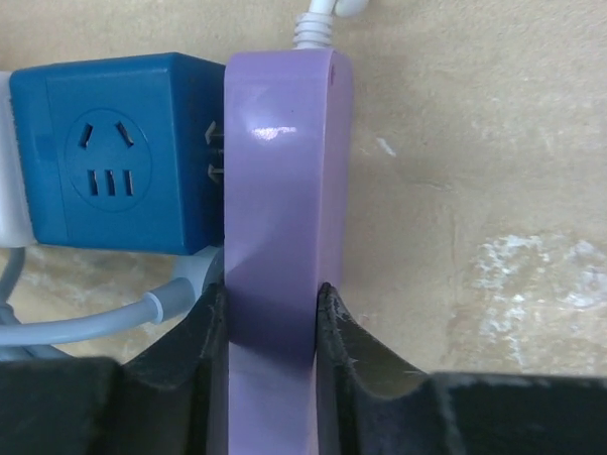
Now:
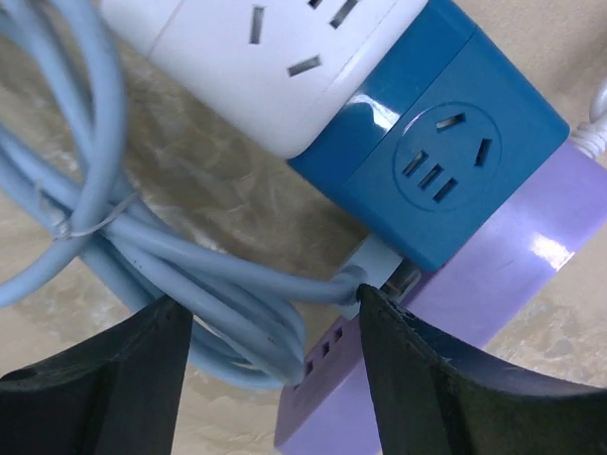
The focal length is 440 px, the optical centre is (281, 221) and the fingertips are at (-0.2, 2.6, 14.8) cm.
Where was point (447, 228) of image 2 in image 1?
[154, 210]
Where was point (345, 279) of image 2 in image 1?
[147, 298]
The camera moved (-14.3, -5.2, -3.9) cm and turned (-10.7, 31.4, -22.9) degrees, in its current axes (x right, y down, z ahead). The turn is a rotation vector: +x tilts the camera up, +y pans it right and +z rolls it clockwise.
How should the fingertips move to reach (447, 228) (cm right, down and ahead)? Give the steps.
Match in image 1: (154, 210)
Lens distortion: small
Without the rotation = (154, 210) rotated by (10.7, -31.4, 22.9) degrees = (-160, -32)
Parallax in x = -160 − 447 = -607 px
Pixels from centre = -160 − 281 = -441 px
Depth = (focal length × move right − pixels from centre × move ahead) ÷ parallax = (440 × (-14.3) − (-441) × (-3.9)) ÷ (-607) = (-6292 − 1719.9) ÷ (-607) = -8011.9 ÷ (-607) = 13.2 cm
Right of the camera = (x − centre x) × depth ÷ focal length = (447 − 281) × 13.2 ÷ 440 = 5.0 cm
Down from the camera = (y − centre y) × depth ÷ focal length = (228 − 221) × 13.2 ÷ 440 = 0.2 cm
From the fingertips = (right, down, depth) − fingertips = (5.0, 0.2, 13.2) − (-0.2, 2.6, 14.8) = (5.2, -2.4, -1.6) cm
If I closed now, would that point be between the fingertips? no
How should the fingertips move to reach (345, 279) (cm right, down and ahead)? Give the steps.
Match in image 1: (147, 298)
Lens distortion: small
Without the rotation = (147, 298) rotated by (10.7, -31.4, 22.9) degrees = (-218, 83)
Parallax in x = -218 − 345 = -563 px
Pixels from centre = -218 − 281 = -499 px
Depth = (focal length × move right − pixels from centre × move ahead) ÷ parallax = (440 × (-14.3) − (-499) × (-3.9)) ÷ (-563) = (-6292 − 1946.1) ÷ (-563) = -8238.1 ÷ (-563) = 14.6 cm
Right of the camera = (x − centre x) × depth ÷ focal length = (345 − 281) × 14.6 ÷ 440 = 2.1 cm
Down from the camera = (y − centre y) × depth ÷ focal length = (279 − 221) × 14.6 ÷ 440 = 1.9 cm
From the fingertips = (right, down, depth) − fingertips = (2.1, 1.9, 14.6) − (-0.2, 2.6, 14.8) = (2.3, -0.7, -0.2) cm
If I closed now, would that point be between the fingertips? maybe
